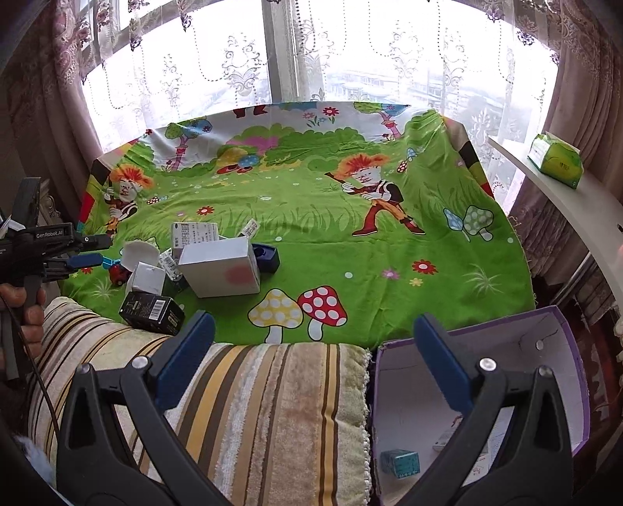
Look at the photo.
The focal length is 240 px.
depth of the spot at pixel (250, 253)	10.5 inches
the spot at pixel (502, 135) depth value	20.5 inches
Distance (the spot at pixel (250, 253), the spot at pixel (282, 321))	3.4 inches
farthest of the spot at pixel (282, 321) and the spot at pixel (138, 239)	The spot at pixel (138, 239)
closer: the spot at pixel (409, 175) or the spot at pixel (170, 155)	The spot at pixel (409, 175)
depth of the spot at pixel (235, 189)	19.5 inches
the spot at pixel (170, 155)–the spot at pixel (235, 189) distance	11.5 inches
